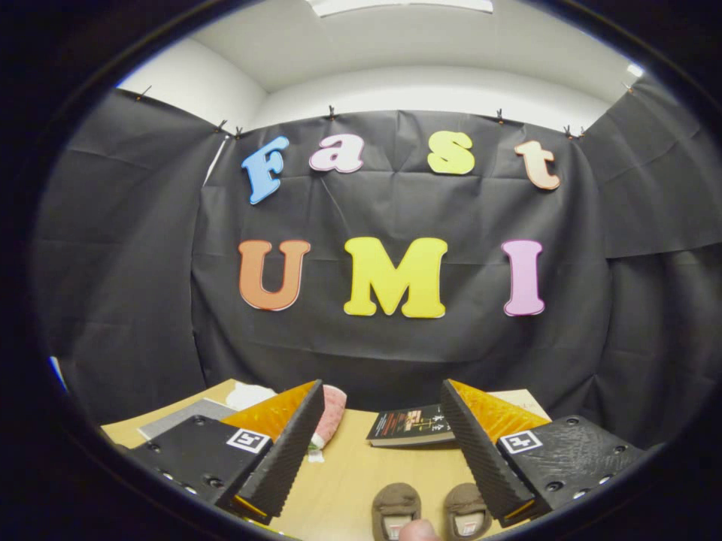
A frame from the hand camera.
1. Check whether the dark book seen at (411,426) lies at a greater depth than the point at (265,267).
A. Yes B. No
B
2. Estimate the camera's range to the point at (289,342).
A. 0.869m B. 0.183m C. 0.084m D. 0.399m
A
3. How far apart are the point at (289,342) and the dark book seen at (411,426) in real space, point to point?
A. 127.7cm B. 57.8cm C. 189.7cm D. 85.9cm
B
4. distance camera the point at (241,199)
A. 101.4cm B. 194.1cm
A
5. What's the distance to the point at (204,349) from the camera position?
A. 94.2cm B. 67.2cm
A
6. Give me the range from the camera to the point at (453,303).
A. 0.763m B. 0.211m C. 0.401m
A
